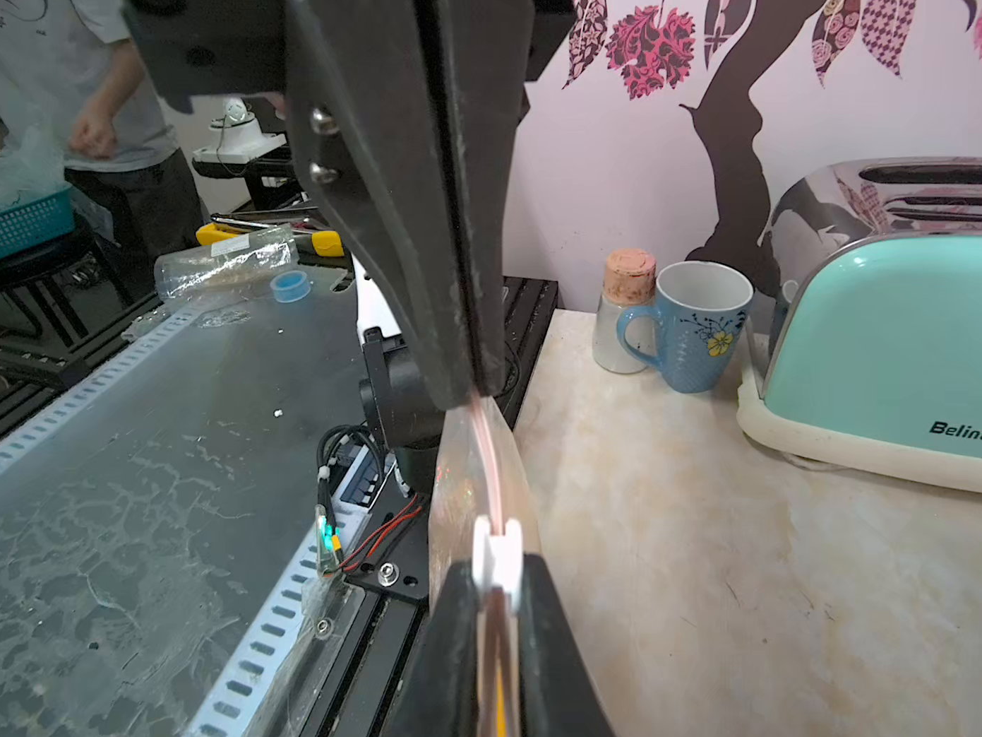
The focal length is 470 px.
Would the centre of the photo get closer to the toaster if the toaster were nudged slightly rightward? Format: JSON

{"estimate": "no"}

Scanning the gripper right-to-left across the camera view, does it line up with the toaster after or before crossing where it is now? Format: JSON

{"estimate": "before"}

If the image were mirrored left to right before planning, on which side, left or right, would the blue mug appear? Format: JSON

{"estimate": "left"}

